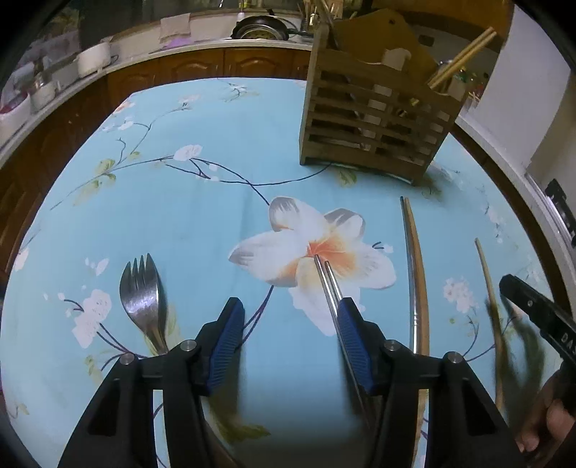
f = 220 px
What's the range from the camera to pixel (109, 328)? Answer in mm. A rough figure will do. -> Roughly 100 millimetres from the viewpoint.
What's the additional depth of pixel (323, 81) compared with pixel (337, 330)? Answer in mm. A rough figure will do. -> Around 29 millimetres, I think.
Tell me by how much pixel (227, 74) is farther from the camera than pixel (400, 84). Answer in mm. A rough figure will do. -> Roughly 705 millimetres farther from the camera.
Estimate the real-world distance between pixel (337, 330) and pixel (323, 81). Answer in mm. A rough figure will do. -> I get 195 millimetres.
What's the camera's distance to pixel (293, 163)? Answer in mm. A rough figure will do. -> It's 209 millimetres away.
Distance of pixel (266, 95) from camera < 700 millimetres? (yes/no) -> Yes
